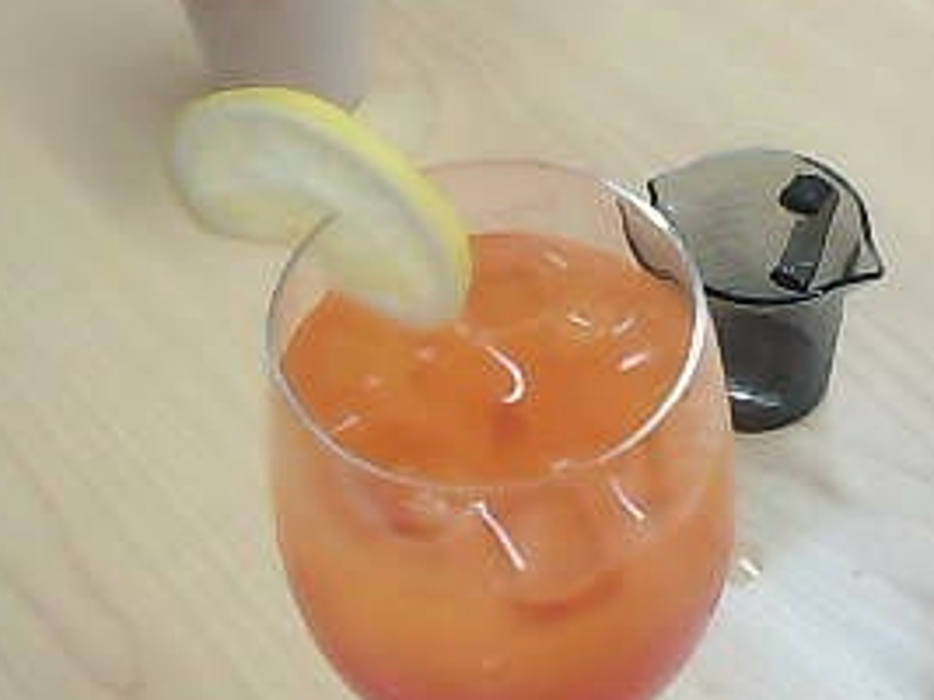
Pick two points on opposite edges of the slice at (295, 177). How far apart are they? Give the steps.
True span ≈ 4.8 cm
Endpoints: (177, 120), (469, 262)
Span in pixels = √((469 − 177)² + (262 − 120)²) = 325 px
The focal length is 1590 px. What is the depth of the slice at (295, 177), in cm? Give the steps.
Distance from the camera = focal length × true span ÷ span in pixels = 1590 × 4.8 ÷ 325 = 23.5 cm
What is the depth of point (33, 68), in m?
0.590
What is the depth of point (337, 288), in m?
0.250
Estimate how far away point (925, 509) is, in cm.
43.9
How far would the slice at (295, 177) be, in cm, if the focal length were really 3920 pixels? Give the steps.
Distance from the camera = focal length × true span ÷ span in pixels = 3920 × 4.8 ÷ 325 = 57.9 cm
